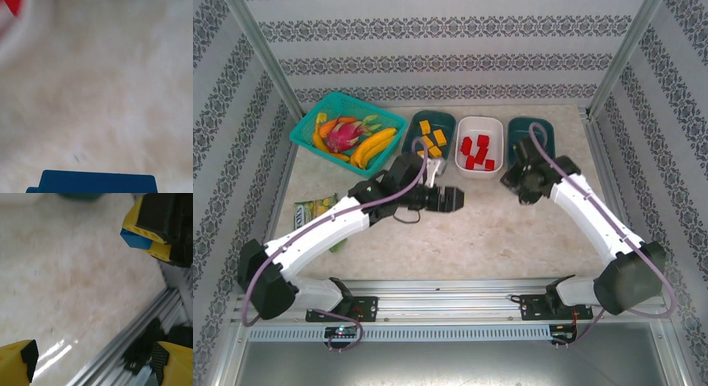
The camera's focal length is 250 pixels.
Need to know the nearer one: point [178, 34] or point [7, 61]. point [178, 34]
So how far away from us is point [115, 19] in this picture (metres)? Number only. 0.242
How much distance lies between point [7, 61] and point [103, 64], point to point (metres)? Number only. 0.117
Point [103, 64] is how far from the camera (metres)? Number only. 0.250
